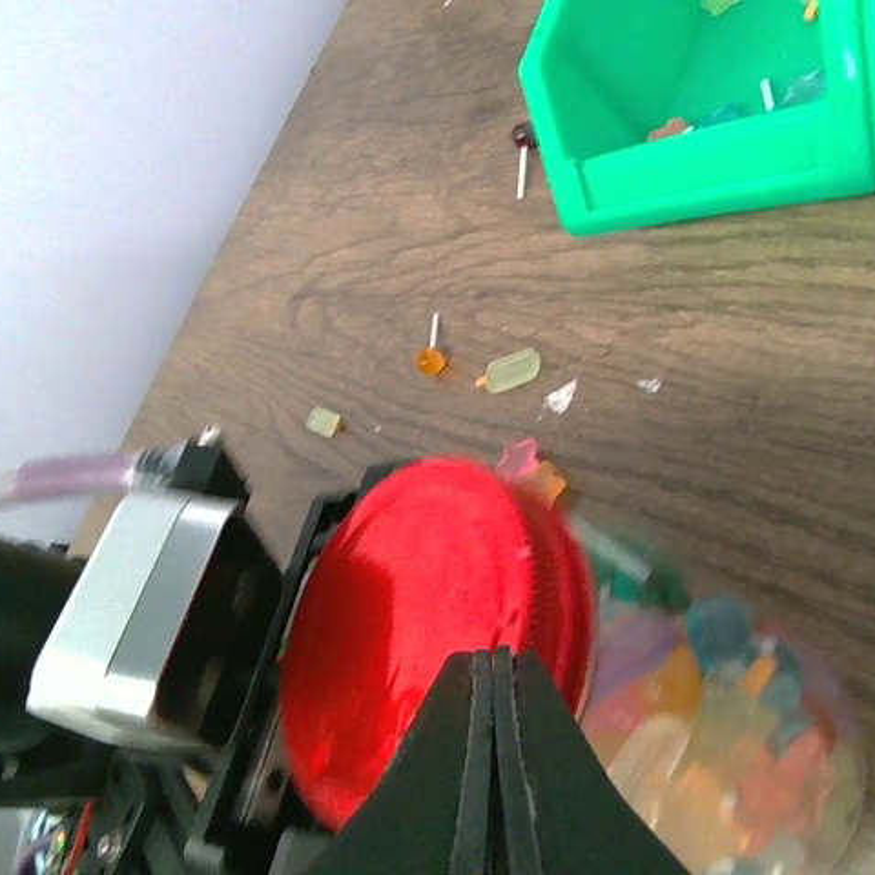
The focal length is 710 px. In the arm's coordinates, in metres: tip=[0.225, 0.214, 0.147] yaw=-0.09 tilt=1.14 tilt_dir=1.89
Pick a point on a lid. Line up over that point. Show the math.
Lid: pixel (420, 638)
Going straight down, the gripper lands at: (837, 778)
Offset right in the picture ≈ -0.026 m
Offset up in the picture ≈ 0.015 m
Picture right, in the arm's axes = (cos(yaw), sin(yaw)) = (cos(-0.09), sin(-0.09)) = (0.996, -0.090)
Picture up, in the arm's axes = (-sin(yaw), cos(yaw)) = (0.090, 0.996)
Move = offset right · picture right + offset up · picture up = -0.026 · (0.996, -0.090) + 0.015 · (0.090, 0.996) = (-0.025, 0.017) m
New position = tip + move = (0.225, 0.214) + (-0.025, 0.017) = (0.200, 0.231) m
Distance to move = √((-0.025)² + 0.017²) = 0.030 m
Lined up to begin with (within 0.02 m)? 0.030 ≥ 0.02, so no
